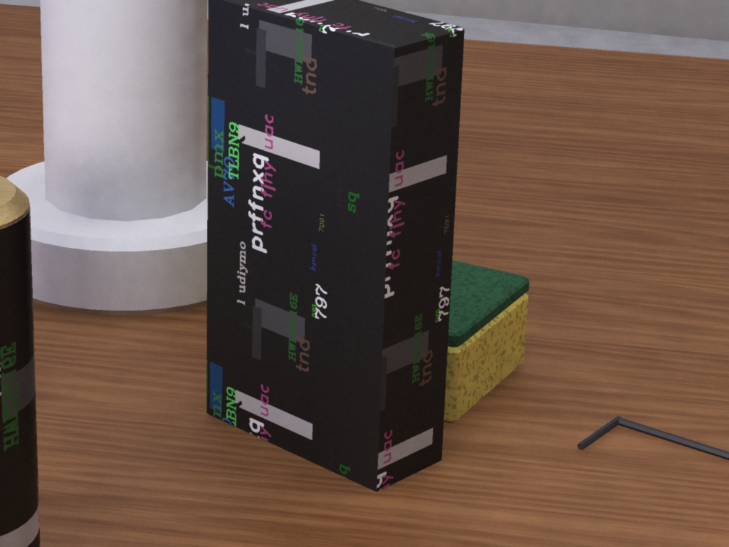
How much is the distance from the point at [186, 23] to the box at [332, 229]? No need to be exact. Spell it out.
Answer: nineteen centimetres
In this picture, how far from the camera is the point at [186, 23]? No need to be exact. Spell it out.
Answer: eighty-six centimetres
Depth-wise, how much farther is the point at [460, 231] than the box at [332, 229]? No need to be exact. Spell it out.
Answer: twenty-seven centimetres
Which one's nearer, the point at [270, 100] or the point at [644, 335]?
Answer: the point at [270, 100]
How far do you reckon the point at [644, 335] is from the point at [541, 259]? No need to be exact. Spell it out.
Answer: nine centimetres
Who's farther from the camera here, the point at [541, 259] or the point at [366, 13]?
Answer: the point at [541, 259]
